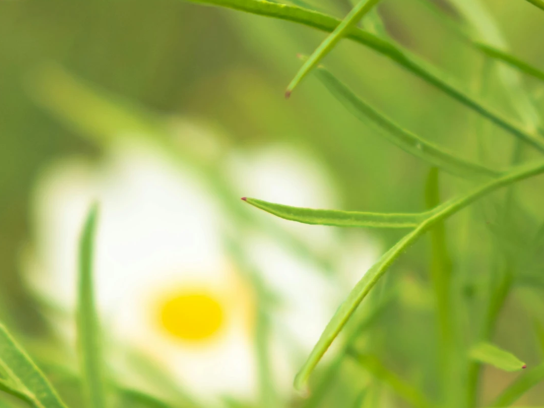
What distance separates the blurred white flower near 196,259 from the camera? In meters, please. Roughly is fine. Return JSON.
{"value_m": 0.25}
